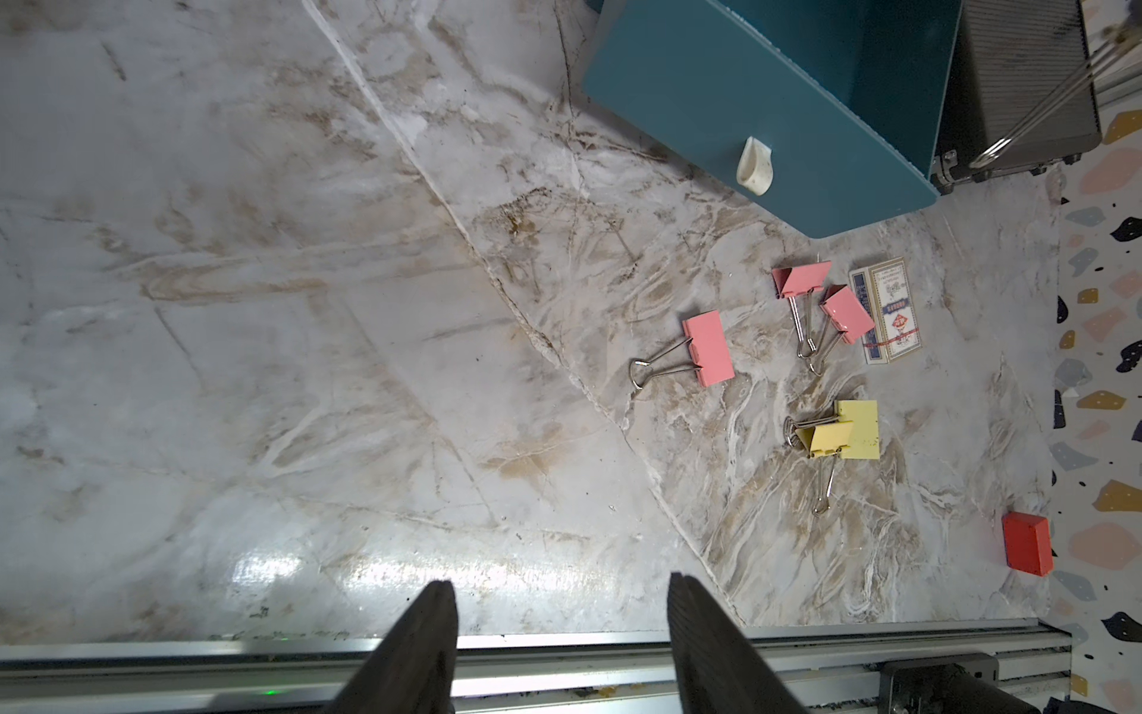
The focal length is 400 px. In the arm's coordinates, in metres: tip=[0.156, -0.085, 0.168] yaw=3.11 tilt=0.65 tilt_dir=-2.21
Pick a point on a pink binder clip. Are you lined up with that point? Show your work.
Pink binder clip: at (711, 365)
Spot straight below the gripper: (458, 475)
Error right in the picture ~ 0.183 m
Error up in the picture ~ 0.065 m
Picture right, in the arm's axes = (cos(yaw), sin(yaw)) = (cos(3.11), sin(3.11)) = (-1.000, 0.032)
Picture up, in the arm's axes = (-sin(yaw), cos(yaw)) = (-0.032, -1.000)
Move = error right * picture right + error up * picture up = 0.183 * (-1.000, 0.032) + 0.065 * (-0.032, -1.000) = (-0.185, -0.059) m
Target = tip + move = (0.156, -0.085) + (-0.185, -0.059) = (-0.029, -0.144) m
Distance to move = sqrt((-0.185)**2 + (-0.059)**2) = 0.194 m
Lined up (within 0.02 m)? 0.194 >= 0.02, so no
